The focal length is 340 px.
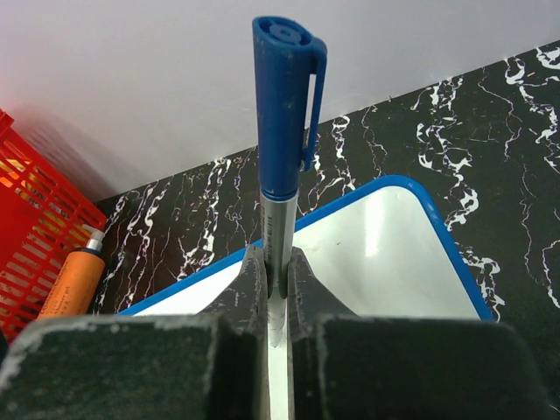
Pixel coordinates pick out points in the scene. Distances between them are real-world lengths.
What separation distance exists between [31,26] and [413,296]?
537mm

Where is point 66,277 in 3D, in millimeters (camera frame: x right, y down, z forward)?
(-320, 95, 501)

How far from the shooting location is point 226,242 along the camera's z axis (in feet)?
1.53

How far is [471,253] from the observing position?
31.0cm

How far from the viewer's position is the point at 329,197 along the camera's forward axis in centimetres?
42.9

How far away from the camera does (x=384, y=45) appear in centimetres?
42.8

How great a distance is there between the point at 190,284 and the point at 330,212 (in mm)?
101

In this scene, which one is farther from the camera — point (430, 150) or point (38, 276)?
point (38, 276)

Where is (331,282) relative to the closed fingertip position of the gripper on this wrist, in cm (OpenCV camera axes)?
(3.1, 2.2, 5.8)

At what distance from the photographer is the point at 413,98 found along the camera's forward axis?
46.4 cm

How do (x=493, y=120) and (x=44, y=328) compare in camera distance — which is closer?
(x=44, y=328)

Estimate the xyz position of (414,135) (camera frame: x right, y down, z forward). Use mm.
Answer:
(163, -98, 425)

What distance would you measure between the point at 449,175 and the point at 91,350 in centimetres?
39.4

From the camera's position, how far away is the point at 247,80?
0.47 m

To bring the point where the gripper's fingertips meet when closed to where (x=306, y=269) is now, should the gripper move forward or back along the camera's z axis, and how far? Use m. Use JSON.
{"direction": "back", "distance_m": 0.034}

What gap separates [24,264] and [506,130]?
660 mm

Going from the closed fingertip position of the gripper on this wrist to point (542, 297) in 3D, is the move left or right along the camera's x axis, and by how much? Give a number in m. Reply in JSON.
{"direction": "right", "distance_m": 0.205}

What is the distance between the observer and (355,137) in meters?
0.47

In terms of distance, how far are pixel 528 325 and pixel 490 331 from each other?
291mm

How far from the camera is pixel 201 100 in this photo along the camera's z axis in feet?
1.66

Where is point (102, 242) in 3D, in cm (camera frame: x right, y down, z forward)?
(-32.7, 5.3, 61.6)

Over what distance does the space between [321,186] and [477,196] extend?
7.10 inches

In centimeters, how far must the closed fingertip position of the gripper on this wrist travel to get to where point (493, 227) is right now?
25.7

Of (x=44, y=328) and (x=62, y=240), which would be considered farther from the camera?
(x=62, y=240)

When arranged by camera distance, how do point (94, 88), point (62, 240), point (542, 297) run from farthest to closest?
point (62, 240), point (94, 88), point (542, 297)

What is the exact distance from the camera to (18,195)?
1.651 ft

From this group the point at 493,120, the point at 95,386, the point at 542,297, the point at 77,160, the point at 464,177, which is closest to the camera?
the point at 95,386
